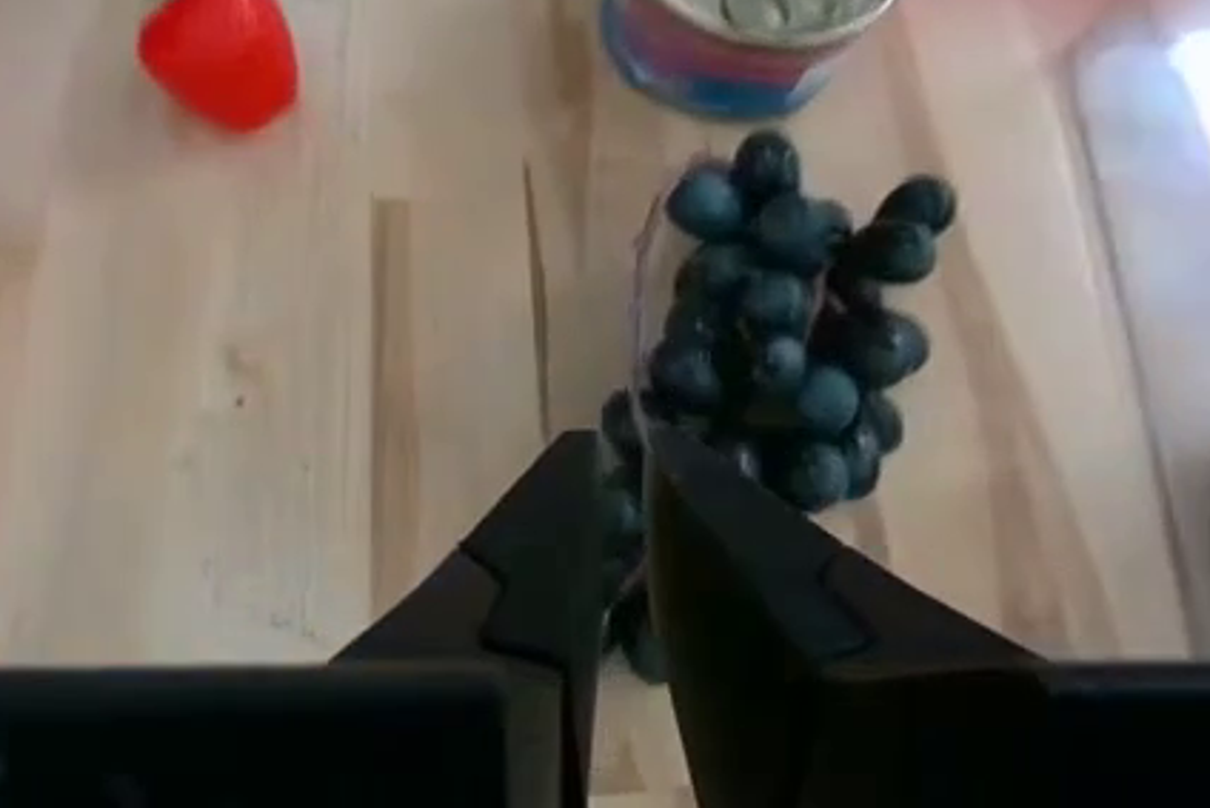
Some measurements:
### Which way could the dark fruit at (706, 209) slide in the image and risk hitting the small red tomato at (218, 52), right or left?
Left.

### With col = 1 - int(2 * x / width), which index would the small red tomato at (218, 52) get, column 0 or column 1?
Column 1.

